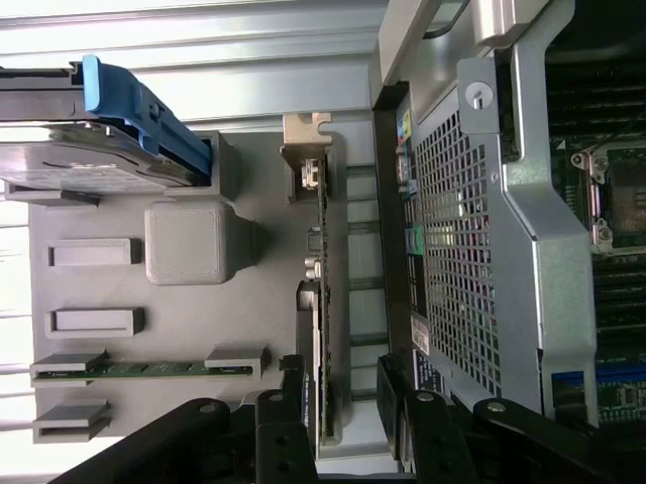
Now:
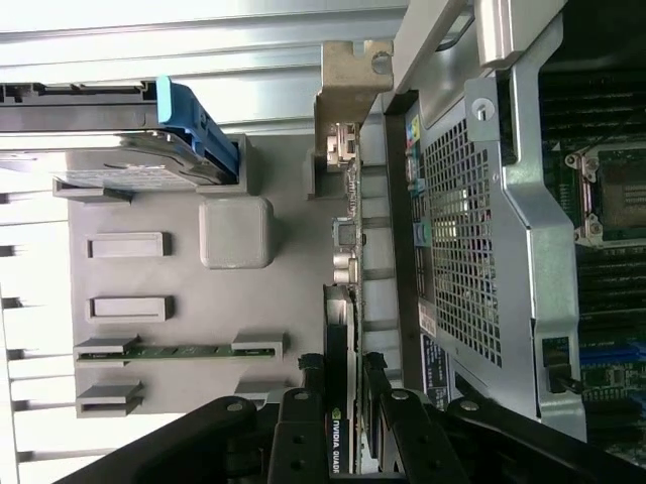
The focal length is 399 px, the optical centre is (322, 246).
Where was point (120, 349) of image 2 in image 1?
[82, 367]
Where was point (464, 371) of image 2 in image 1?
[460, 394]
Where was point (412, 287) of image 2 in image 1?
[403, 299]
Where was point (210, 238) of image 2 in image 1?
[156, 249]
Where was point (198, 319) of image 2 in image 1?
[170, 333]
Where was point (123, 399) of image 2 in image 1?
[86, 422]
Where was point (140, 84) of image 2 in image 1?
[70, 66]
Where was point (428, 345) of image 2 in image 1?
[421, 362]
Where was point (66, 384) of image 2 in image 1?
[26, 404]
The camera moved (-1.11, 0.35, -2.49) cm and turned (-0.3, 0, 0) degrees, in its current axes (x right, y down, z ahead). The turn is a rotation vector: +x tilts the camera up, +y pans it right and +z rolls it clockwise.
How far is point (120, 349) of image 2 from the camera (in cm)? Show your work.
Match in image 1: (82, 367)
Lens distortion: small
With the camera's turn undone = (82, 367) rotated by (0.3, 0, 0) degrees = (82, 365)
Disparity in x = 82 - 120 = -38 px
Pixels from centre = 82 - 322 = -240 px
Depth = (focal length * move right - pixels from centre * move ahead) / disparity = (399 * (-1.11) - (-240) * (-2.49)) / (-38) = (-442.89 - 597.6) / (-38) = -1040.49 / (-38) = 27.4 cm
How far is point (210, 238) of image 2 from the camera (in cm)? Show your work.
Match in image 1: (156, 249)
Lens distortion: small
With the camera's turn undone = (156, 249) rotated by (0.3, 0, 0) degrees = (156, 247)
Disparity in x = 156 - 210 = -54 px
Pixels from centre = 156 - 322 = -166 px
Depth = (focal length * move right - pixels from centre * move ahead) / disparity = (399 * (-1.11) - (-166) * (-2.49)) / (-54) = (-442.89 - 413.34) / (-54) = -856.23 / (-54) = 15.9 cm
